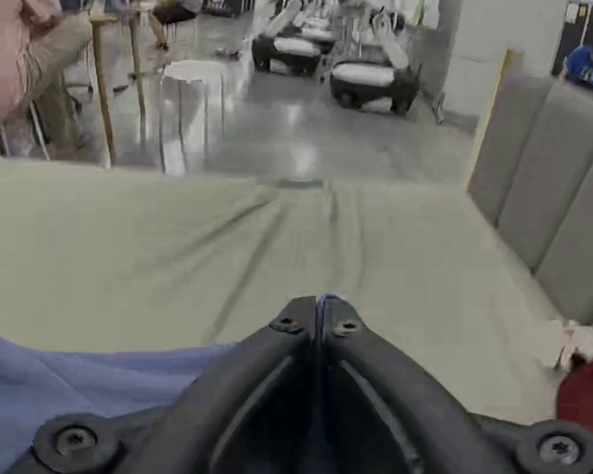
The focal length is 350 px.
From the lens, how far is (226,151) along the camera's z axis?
1.93m

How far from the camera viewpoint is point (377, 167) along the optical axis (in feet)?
6.32

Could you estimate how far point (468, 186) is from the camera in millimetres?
787

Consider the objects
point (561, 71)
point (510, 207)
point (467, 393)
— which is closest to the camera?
point (467, 393)

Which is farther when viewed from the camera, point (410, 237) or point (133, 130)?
point (133, 130)

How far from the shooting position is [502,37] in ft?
6.76

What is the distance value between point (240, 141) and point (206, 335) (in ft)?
5.73

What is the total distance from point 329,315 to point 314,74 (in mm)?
3526

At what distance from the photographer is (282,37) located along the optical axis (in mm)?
3056

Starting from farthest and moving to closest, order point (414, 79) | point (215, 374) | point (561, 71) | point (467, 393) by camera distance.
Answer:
1. point (561, 71)
2. point (414, 79)
3. point (467, 393)
4. point (215, 374)

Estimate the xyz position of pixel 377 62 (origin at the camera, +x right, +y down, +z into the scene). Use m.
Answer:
(0.659, -1.410, 2.518)

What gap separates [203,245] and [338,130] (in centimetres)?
190.3

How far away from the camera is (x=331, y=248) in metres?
0.62

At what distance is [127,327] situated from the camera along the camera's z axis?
0.45m

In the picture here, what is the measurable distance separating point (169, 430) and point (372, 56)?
10.355 ft

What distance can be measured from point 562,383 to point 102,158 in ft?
6.60

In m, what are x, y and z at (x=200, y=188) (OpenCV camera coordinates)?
(-0.207, -0.098, 0.723)

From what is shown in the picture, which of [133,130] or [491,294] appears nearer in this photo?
[491,294]

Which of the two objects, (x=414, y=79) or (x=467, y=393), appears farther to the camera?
(x=414, y=79)

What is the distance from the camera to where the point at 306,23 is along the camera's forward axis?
3.27 metres

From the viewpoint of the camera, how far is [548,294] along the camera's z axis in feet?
1.70

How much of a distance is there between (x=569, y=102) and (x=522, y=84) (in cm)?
13.6

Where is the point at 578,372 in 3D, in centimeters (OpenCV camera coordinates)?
(35.8, 20.8, 34.1)
